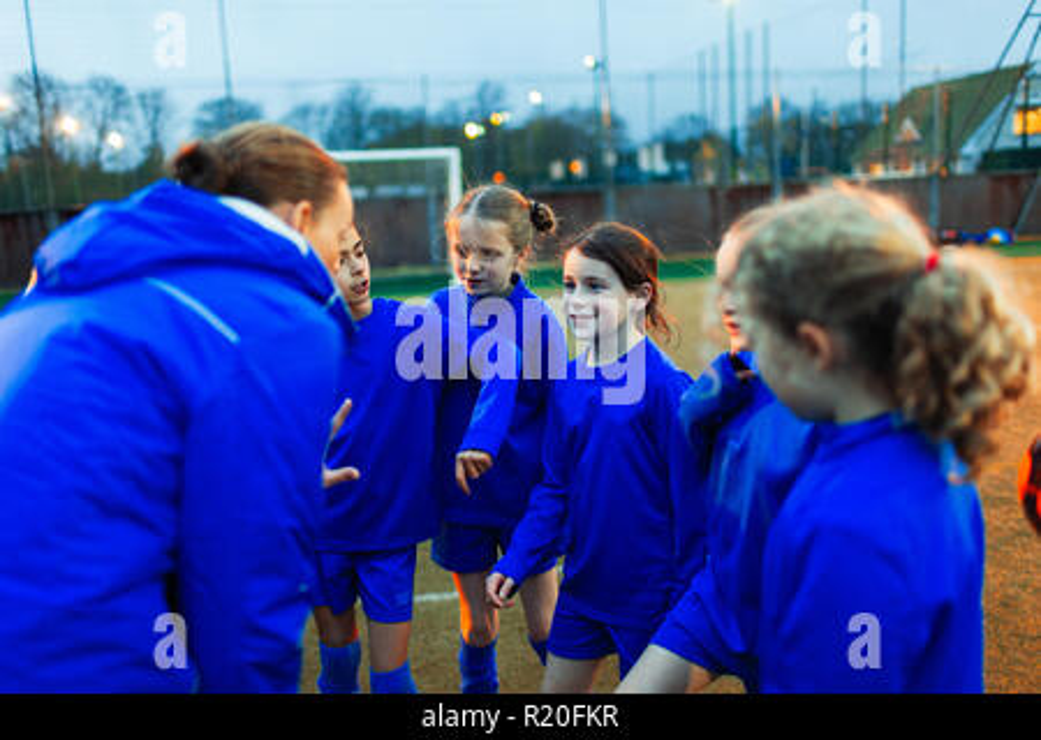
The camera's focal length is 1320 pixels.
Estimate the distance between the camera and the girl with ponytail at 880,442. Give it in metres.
About 1.63 metres
